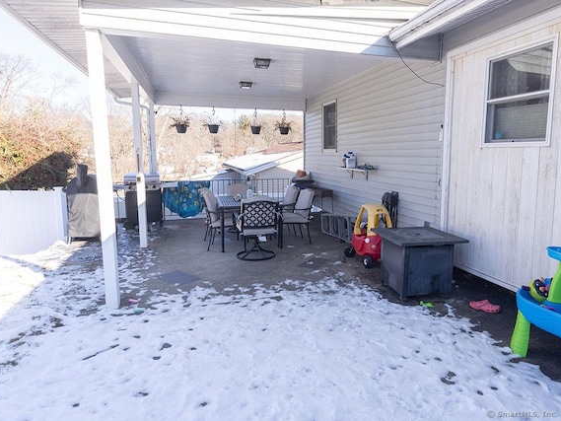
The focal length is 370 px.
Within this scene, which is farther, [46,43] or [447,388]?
[46,43]

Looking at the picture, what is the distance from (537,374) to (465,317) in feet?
2.81

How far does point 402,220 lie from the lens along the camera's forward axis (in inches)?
215

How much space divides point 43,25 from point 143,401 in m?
3.89

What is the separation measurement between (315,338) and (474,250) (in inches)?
87.9

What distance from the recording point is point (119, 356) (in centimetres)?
256

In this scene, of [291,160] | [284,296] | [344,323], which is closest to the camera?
[344,323]

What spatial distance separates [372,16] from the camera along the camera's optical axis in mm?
4038

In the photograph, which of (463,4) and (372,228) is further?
(372,228)

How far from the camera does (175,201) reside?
8278 mm

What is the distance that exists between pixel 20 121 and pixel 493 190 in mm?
8207

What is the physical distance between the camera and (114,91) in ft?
25.9

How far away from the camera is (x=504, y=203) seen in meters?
3.59

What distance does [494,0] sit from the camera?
3095 mm

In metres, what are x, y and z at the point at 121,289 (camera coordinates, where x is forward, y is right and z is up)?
(3.91, -1.71, -0.85)

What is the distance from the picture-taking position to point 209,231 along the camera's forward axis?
6.88 meters

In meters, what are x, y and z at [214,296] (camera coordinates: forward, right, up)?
(3.70, -0.67, -0.87)

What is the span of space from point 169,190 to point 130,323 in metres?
5.43

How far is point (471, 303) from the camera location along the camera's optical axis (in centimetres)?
352

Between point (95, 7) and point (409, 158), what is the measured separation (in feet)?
13.5

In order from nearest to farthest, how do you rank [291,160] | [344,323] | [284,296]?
[344,323] → [284,296] → [291,160]

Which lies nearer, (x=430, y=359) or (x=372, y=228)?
(x=430, y=359)

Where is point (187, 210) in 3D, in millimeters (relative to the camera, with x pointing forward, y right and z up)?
(8419, -2139, -2)
